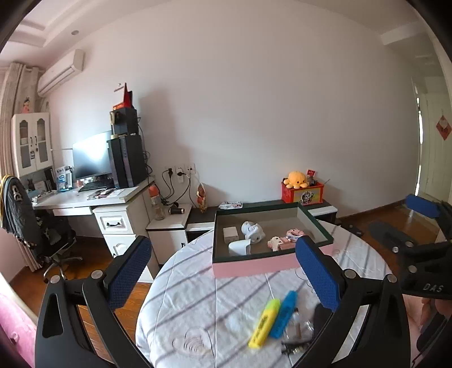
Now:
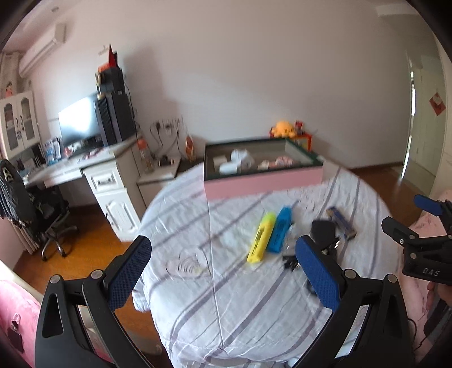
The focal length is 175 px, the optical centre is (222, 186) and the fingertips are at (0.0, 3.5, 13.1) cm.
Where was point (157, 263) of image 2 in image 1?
[164, 338]
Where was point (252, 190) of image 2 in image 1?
[260, 270]
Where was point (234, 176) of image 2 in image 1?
[243, 259]
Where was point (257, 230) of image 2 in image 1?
[261, 318]
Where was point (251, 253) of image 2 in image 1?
[252, 340]
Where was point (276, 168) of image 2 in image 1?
[286, 248]
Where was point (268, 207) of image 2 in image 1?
[275, 289]
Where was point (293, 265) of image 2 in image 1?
[290, 350]
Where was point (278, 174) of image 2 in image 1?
[288, 255]
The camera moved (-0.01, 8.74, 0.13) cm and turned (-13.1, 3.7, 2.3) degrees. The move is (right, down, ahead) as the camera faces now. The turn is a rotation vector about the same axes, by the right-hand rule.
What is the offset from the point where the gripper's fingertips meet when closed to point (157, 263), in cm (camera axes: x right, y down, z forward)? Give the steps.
Match in image 1: (164, 338)
Lens distortion: too large to triangulate
Depth ≈ 23.8 cm
Right of the camera ≈ -10.0 cm
Down from the camera ≈ 11.8 cm
From the fingertips = (right, down, depth) − fingertips = (-10.0, 11.8, 23.8) − (0.0, 3.5, 13.1) = (-10.0, 8.3, 10.7) cm
Between the fingers? no
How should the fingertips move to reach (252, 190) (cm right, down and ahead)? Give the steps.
Match in image 1: (260, 270)
Lens distortion: too large to triangulate
Depth ≈ 37.2 cm
Right of the camera = (x − centre x) × depth / focal length = (252 − 222) × 37.2 / 175 = 6.4 cm
Down from the camera = (y − centre y) × depth / focal length = (190 − 186) × 37.2 / 175 = 0.9 cm
From the fingertips = (right, down, depth) − fingertips = (6.4, 0.9, 37.2) − (0.0, 3.5, 13.1) = (6.4, -2.6, 24.1) cm
Between the fingers? no
